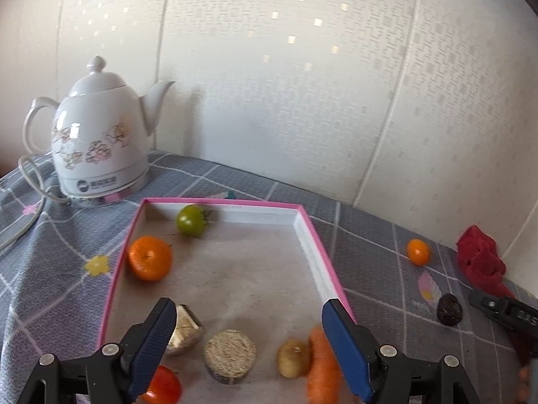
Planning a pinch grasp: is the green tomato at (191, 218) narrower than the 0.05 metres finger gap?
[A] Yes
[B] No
A
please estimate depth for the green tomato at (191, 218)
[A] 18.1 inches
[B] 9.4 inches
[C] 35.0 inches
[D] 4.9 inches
B
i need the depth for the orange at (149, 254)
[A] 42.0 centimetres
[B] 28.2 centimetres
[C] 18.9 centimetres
C
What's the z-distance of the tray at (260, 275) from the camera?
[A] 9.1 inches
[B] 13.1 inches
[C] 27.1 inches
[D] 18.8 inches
A
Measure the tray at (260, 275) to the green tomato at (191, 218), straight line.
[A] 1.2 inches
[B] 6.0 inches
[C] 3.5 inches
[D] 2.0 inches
C
